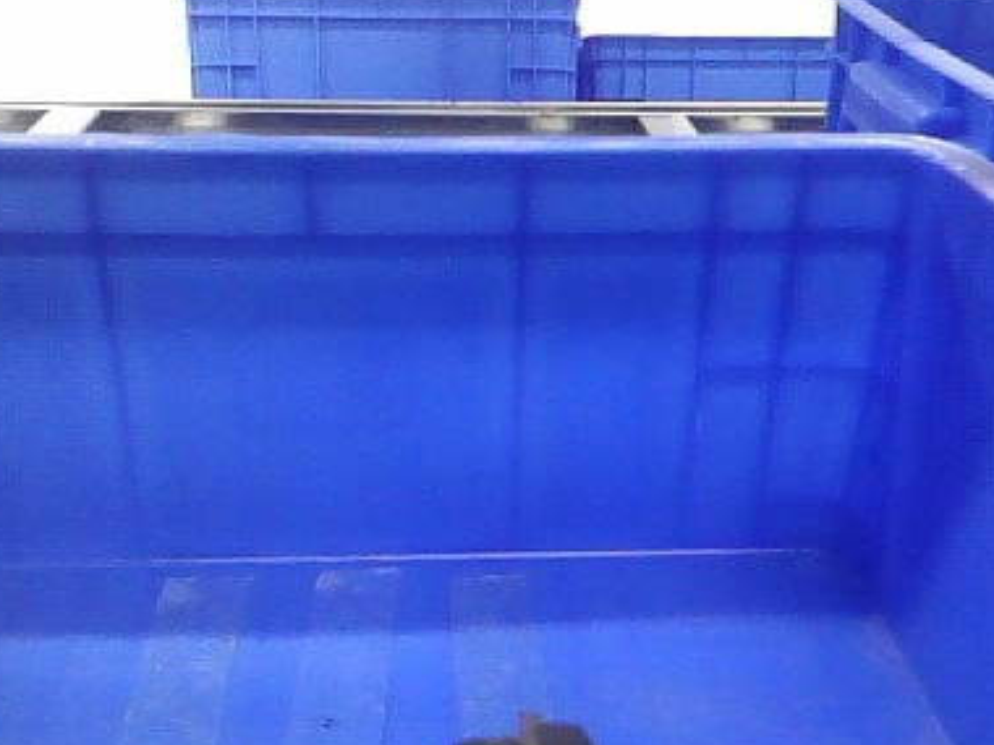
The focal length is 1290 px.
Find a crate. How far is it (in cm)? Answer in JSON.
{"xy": [262, 43], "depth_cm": 141.2}
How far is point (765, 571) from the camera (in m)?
0.49
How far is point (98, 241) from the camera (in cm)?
42.2
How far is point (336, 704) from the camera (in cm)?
41.9
